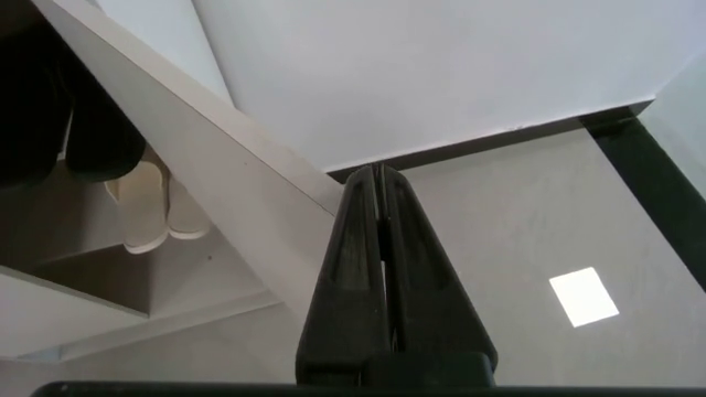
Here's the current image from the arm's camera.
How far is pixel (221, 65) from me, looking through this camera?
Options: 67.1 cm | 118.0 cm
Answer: 67.1 cm
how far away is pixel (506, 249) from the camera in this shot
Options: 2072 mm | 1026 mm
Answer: 1026 mm
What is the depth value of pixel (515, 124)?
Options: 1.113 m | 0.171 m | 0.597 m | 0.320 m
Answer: 1.113 m
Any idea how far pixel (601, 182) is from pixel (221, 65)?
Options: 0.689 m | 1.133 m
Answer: 1.133 m
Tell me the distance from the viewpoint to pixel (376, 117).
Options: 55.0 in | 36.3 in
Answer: 36.3 in
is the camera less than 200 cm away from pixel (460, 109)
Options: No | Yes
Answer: Yes
